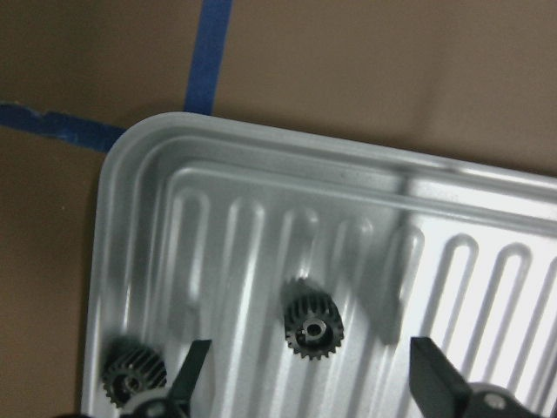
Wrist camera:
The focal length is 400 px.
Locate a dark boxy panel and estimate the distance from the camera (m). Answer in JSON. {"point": null, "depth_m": null}
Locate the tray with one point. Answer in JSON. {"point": [261, 165]}
